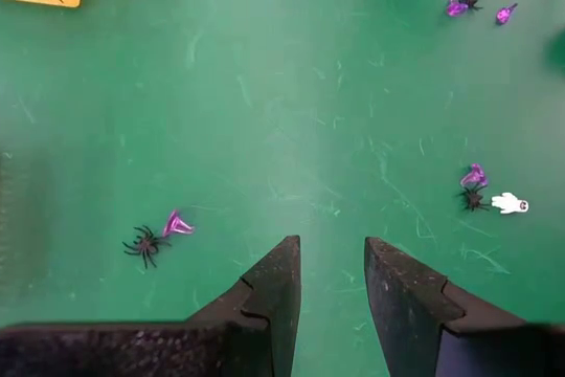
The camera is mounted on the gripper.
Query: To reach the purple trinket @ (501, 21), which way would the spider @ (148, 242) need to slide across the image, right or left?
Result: right
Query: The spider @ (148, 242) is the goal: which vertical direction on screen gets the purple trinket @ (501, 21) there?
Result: down
